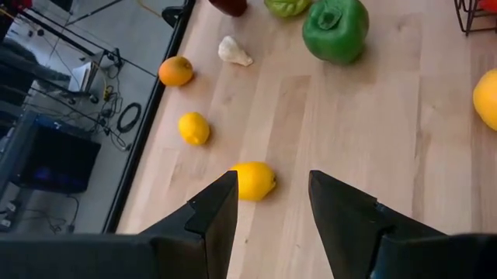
Seen from the wrist camera, if the gripper carried a box over to the lemon at (192, 124), which way would the gripper move, left or right?
A) right
B) left
B
If a loop walks image rows from top to bottom, which of the garlic bulb at (231, 53) or the lemon at (192, 124) does it hit last?
A) the garlic bulb
B) the lemon
B
